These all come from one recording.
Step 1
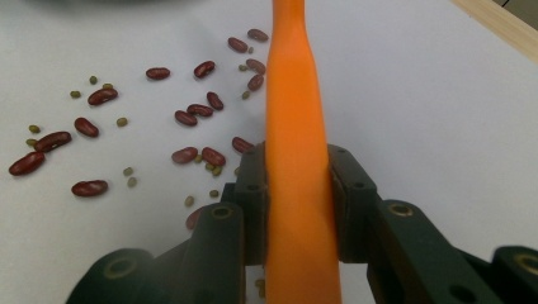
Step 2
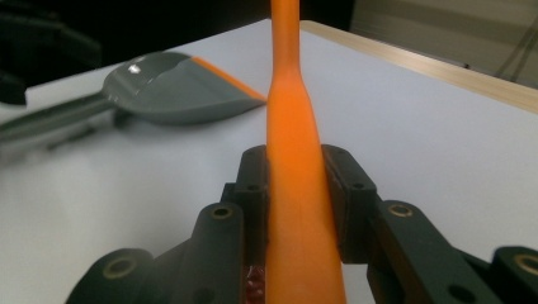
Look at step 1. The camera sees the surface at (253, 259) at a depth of 7.7 centimeters.
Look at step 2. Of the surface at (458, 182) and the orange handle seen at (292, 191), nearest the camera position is the orange handle seen at (292, 191).
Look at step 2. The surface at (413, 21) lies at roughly 130.2 centimeters from the camera.
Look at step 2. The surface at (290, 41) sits 12.1 centimeters from the camera.
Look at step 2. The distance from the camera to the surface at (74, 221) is 21.2 centimeters.
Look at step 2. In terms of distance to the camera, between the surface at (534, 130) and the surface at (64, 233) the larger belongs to the surface at (534, 130).
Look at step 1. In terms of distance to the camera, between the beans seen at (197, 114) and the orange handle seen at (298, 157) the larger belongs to the beans.
